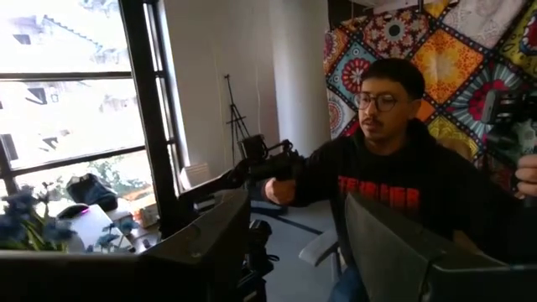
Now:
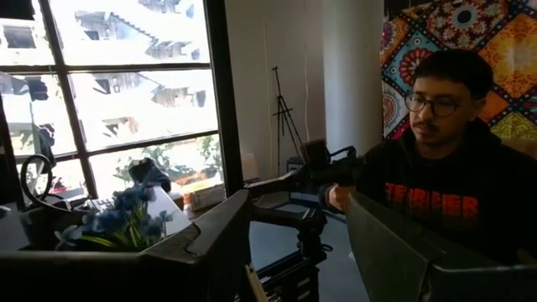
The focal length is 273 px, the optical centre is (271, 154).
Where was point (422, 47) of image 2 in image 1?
[360, 57]
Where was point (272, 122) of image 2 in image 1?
[225, 131]
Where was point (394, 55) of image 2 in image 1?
[336, 64]
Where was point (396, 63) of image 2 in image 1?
[338, 72]
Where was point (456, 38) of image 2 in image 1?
[388, 49]
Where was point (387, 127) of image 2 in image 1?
[333, 133]
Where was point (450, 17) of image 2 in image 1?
[383, 30]
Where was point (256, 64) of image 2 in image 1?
[206, 72]
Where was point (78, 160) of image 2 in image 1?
[2, 180]
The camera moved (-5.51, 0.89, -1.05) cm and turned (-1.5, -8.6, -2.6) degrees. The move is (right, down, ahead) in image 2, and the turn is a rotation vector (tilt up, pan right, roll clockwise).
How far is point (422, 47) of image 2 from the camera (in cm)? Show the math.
In image 1: (360, 57)
Lens distortion: small
Without the rotation = (360, 57) rotated by (1.5, 8.6, 2.6) degrees = (414, 48)
Shift in x = 414 - 422 = -8 px, too small to triangulate
Estimated depth ~ 164.3 cm
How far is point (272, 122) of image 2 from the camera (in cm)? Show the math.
In image 1: (225, 131)
Lens distortion: small
Without the rotation = (225, 131) rotated by (1.5, 8.6, 2.6) degrees = (268, 123)
Shift in x = 268 - 272 = -4 px, too small to triangulate
Estimated depth ~ 360.1 cm
